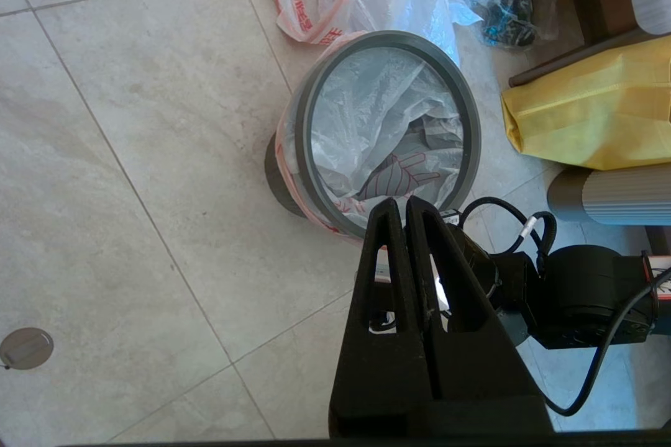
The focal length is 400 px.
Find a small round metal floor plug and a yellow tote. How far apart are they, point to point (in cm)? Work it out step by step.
Small round metal floor plug: at (28, 345), depth ≈ 58.3 cm
Yellow tote: at (632, 109), depth ≈ 72.7 cm
Difference in the image plane ≈ 105.0 cm
Depth difference = 72.7 - 58.3 = 14.4 cm
Total distance = √(difference in the image plane² + depth difference²) = √(105.0² + 14.4²) = 106.0 cm
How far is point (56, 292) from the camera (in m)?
0.60
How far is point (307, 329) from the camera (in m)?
0.76
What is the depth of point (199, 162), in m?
0.68
